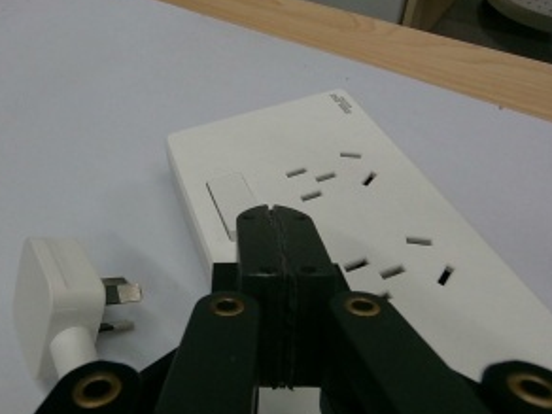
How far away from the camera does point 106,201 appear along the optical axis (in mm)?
180

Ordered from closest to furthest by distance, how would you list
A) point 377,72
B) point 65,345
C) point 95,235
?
1. point 65,345
2. point 95,235
3. point 377,72

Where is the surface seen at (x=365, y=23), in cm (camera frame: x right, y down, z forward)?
(6.8, -14.1, 32.5)

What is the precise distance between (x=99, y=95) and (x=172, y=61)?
5.1cm

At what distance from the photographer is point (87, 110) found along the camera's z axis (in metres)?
0.223

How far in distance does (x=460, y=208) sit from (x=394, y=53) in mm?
159

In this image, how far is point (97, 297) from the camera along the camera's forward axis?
0.374 feet

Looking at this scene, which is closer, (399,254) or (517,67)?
(399,254)

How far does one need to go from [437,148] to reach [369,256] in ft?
0.310

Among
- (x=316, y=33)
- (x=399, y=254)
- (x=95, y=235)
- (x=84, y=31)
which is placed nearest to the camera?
(x=399, y=254)

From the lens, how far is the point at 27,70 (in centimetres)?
25.0

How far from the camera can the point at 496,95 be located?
0.265 metres

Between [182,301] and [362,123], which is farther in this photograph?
[362,123]

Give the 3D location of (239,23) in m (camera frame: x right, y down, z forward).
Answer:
(-0.030, -0.146, 0.327)

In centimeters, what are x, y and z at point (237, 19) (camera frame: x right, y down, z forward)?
(-3.2, -15.0, 33.0)

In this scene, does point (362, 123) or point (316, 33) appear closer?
point (362, 123)

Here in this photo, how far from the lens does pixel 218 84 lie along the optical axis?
0.238 m

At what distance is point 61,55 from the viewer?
26.1 centimetres

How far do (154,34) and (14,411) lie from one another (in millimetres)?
240

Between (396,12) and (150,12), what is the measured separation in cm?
115.0

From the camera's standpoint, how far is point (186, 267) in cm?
15.9

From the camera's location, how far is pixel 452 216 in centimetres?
14.4

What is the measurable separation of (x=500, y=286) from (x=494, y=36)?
163.6cm
